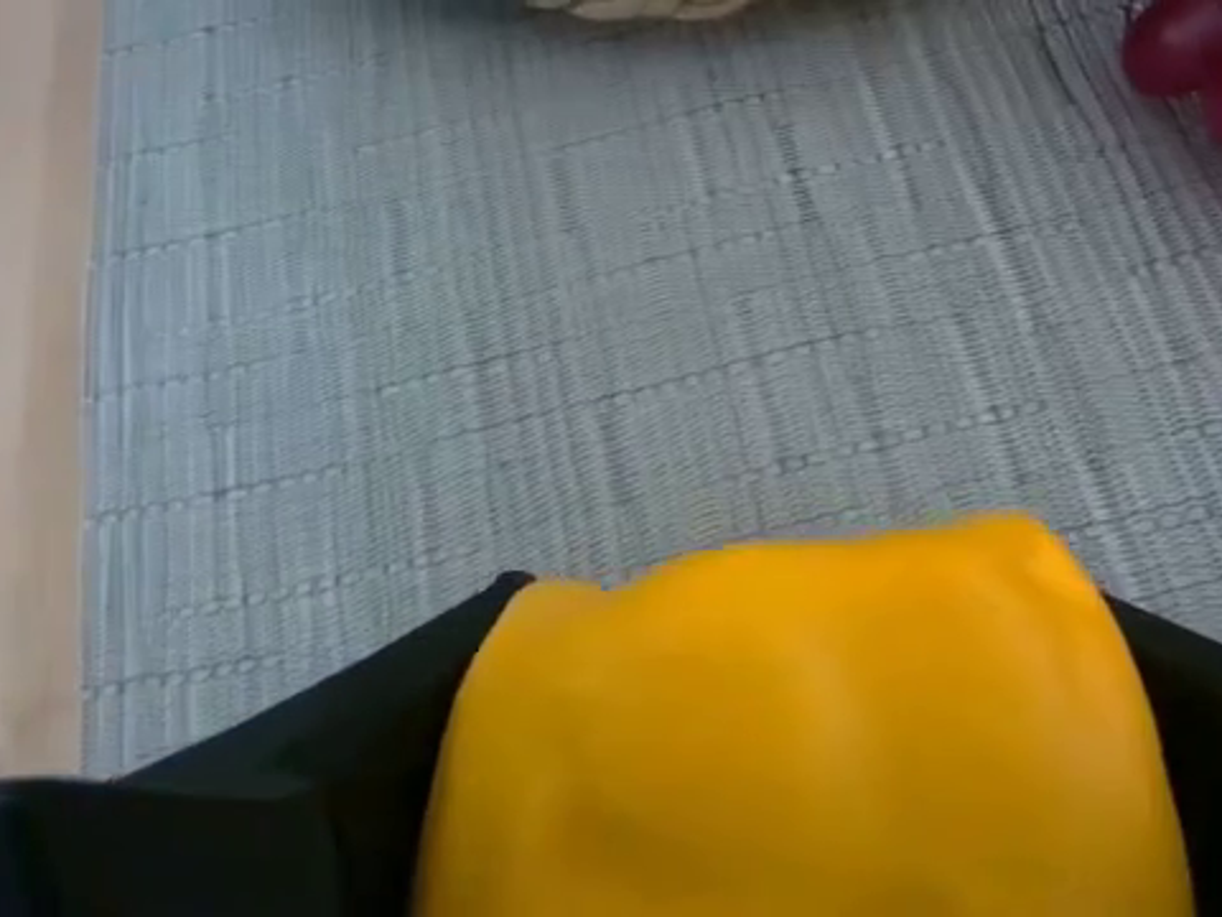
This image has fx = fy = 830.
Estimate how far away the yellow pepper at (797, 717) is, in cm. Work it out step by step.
True size ≈ 6.1 cm
Edges: (451, 717), (1151, 717)
Size in pixels = 1151 − 451 = 700 px
Distance = focal length × true size / size in pixels = 830 × 6.1 / 700 = 7.2 cm
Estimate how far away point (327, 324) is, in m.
0.151
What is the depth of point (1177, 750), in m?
0.077
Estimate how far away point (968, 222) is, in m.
0.148
